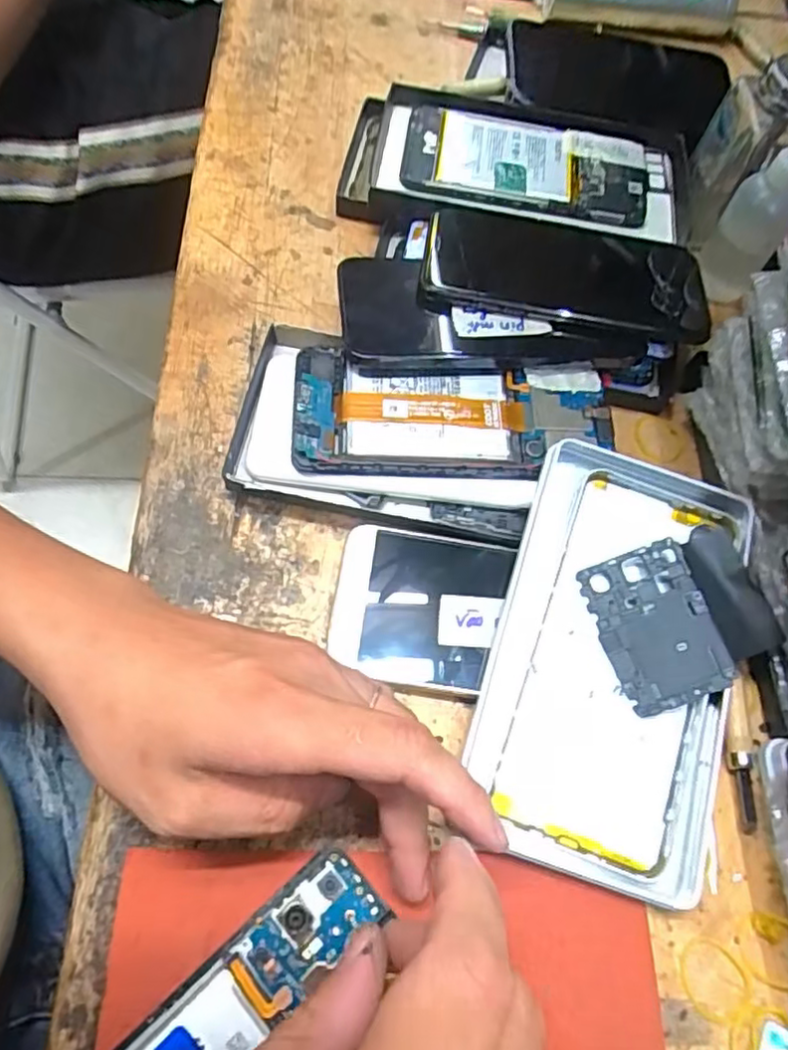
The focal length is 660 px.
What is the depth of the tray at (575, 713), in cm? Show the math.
Edges: (676, 472), (569, 875)
Real size across the view ≈ 18.0 cm
Apparent size = √((676 − 569)² + (875 − 472)²) = 417 px
Depth = focal length × real size / apparent size = 660 × 18.0 / 417 = 28.5 cm
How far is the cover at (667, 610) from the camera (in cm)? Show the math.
Edges: (603, 650), (758, 587)
Real size across the view ≈ 7.3 cm
Apparent size = √((758 − 603)² + (650 − 587)²) = 167 px
Depth = focal length × real size / apparent size = 660 × 7.3 / 167 = 28.9 cm
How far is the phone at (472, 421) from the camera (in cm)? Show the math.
Edges: (293, 408), (612, 425)
Real size across the view ≈ 15.8 cm
Apparent size = √((612 − 293)² + (425 − 408)²) = 319 px
Depth = focal length × real size / apparent size = 660 × 15.8 / 319 = 32.7 cm
